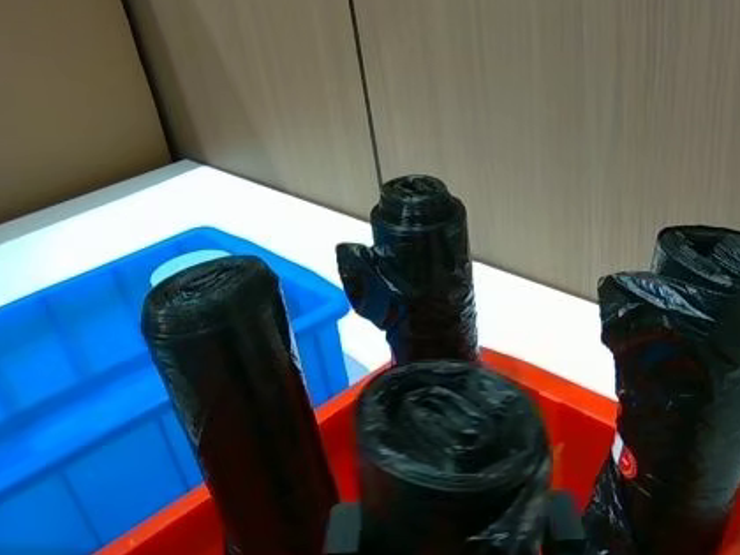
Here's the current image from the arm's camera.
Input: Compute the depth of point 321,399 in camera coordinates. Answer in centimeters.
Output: Approximately 40.2 cm.
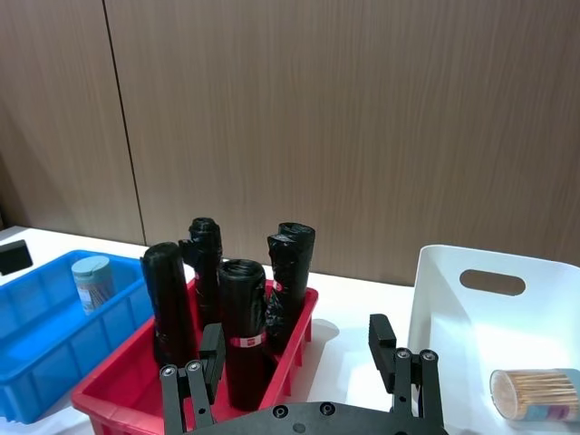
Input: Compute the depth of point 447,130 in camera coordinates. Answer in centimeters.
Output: Approximately 50.5 cm.
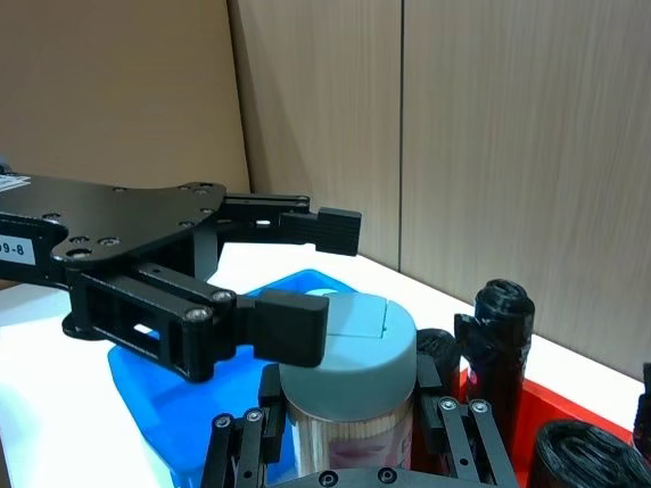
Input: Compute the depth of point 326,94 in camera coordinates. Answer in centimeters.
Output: Approximately 67.7 cm.
